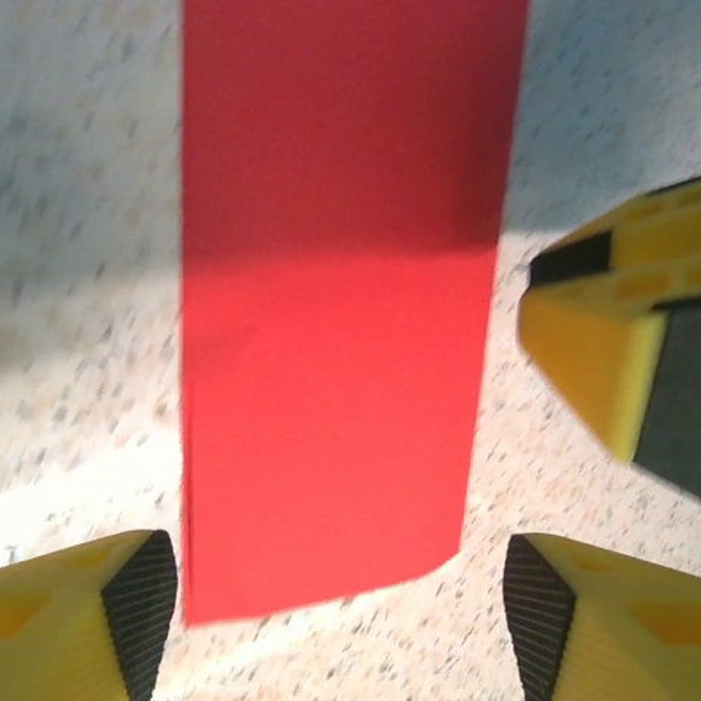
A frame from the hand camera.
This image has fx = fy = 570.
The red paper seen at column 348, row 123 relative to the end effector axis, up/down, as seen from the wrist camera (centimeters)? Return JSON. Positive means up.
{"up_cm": 5.8}
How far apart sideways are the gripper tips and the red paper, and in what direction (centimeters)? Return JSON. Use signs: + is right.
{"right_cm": 0.2}
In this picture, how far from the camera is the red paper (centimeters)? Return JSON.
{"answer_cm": 14.7}
